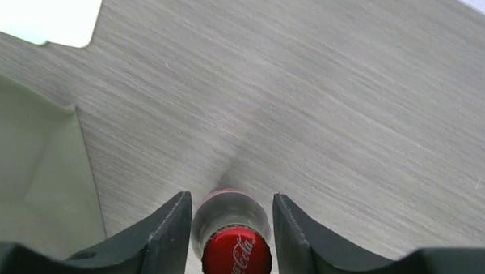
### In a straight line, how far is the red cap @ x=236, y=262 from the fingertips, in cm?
2.9 centimeters.

